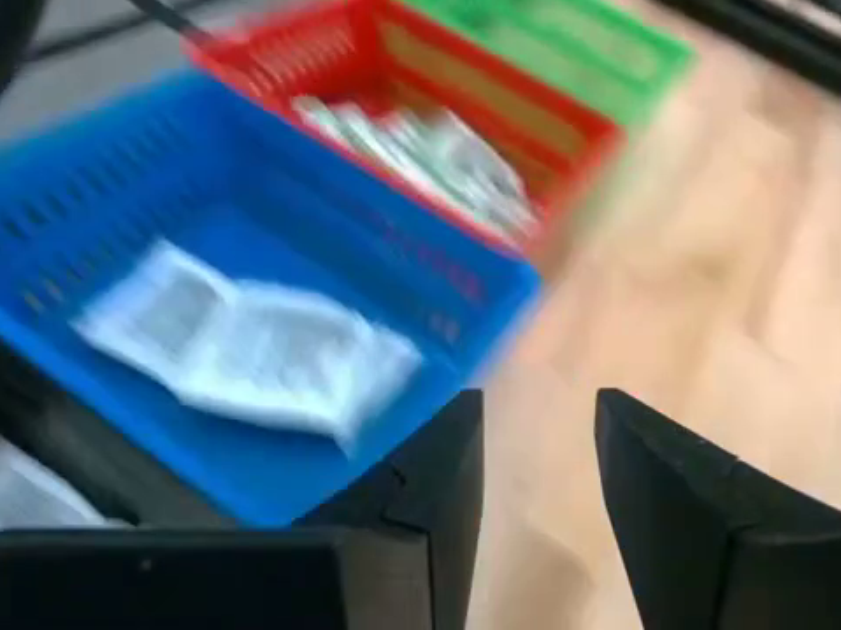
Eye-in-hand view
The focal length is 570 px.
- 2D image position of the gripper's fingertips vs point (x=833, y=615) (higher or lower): higher
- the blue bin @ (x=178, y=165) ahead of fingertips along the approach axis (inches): 5
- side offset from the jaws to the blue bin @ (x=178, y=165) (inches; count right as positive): -5
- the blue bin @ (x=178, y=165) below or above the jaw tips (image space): above
